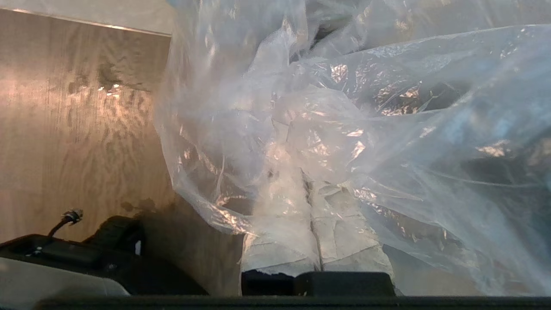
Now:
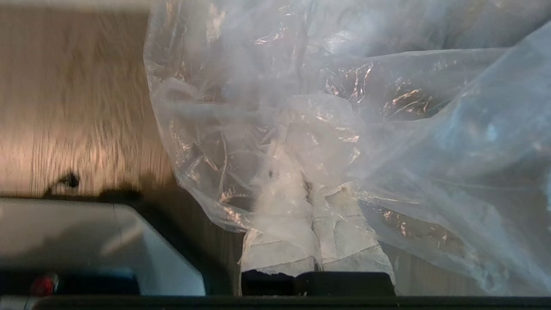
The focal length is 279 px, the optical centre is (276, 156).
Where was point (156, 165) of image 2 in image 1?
[156, 198]
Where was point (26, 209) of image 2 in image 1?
[27, 273]
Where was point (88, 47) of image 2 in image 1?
[93, 70]
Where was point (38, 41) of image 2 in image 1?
[45, 61]
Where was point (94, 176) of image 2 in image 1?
[98, 200]
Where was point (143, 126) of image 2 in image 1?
[145, 158]
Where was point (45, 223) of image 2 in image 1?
[43, 288]
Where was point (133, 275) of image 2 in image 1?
out of view
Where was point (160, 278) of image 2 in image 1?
out of view
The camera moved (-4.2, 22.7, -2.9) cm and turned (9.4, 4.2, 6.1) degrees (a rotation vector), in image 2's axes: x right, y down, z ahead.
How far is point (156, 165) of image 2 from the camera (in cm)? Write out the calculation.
Same point in image 1: (156, 198)
Lens distortion: small
With the camera's turn undone = (156, 198) rotated by (-9.4, -4.2, -6.1) degrees = (133, 264)
Parallax in y = 264 - 165 = 99 px
Pixels from centre = 264 - 156 = 108 px
Depth = (focal length · move down - pixels from centre · move ahead) / parallax = (279 · 22.7 - 108 · (-2.9)) / 99 = (6333.3 - (-313.2)) / 99 = 6646.5 / 99 = 67.1 cm
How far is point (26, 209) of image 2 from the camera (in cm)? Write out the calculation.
Same point in image 1: (27, 273)
Lens distortion: small
With the camera's turn undone = (27, 273) rotated by (-9.4, -4.2, -6.1) degrees = (-22, 376)
Parallax in y = 376 - 209 = 167 px
Pixels from centre = 376 - 156 = 220 px
Depth = (focal length · move down - pixels from centre · move ahead) / parallax = (279 · 22.7 - 220 · (-2.9)) / 167 = (6333.3 - (-638)) / 167 = 6971.3 / 167 = 41.7 cm
